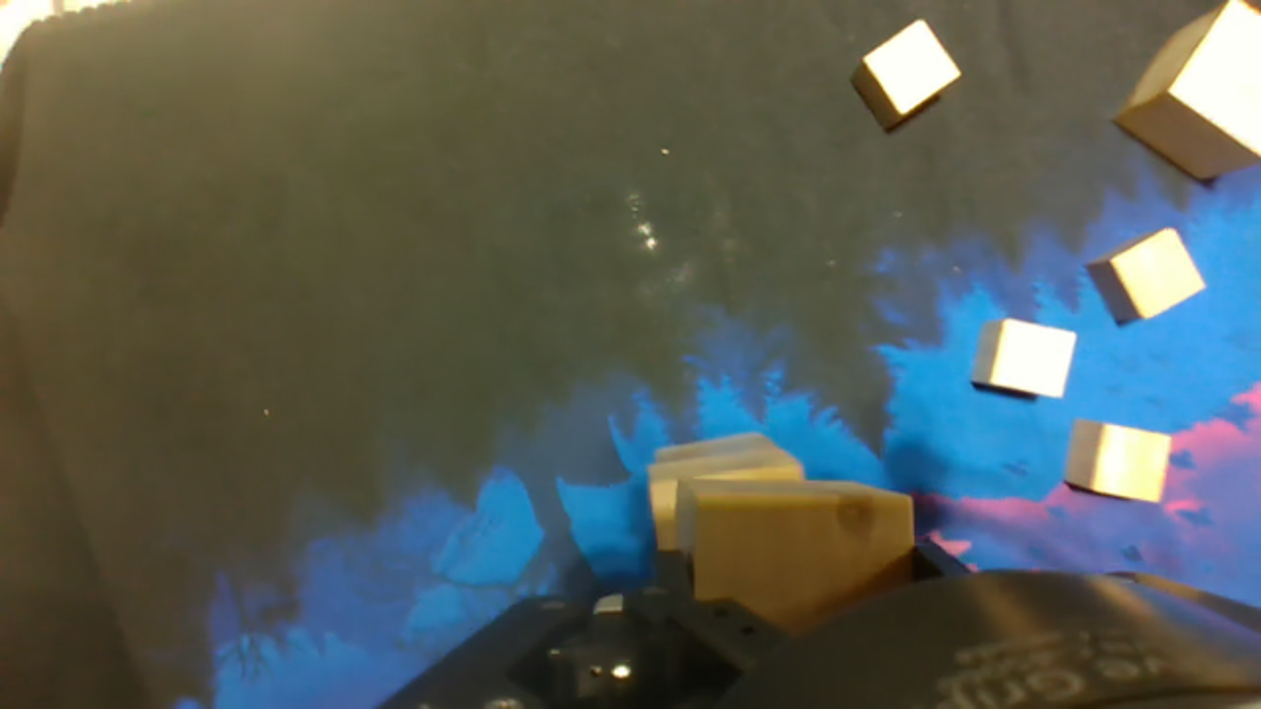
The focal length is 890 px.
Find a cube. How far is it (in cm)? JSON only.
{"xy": [1021, 365], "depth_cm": 39.2}
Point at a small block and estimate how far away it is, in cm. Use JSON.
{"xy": [1118, 455], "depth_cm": 39.3}
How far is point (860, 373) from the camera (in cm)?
42.3
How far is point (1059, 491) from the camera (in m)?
0.42
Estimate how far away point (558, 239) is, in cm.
42.4
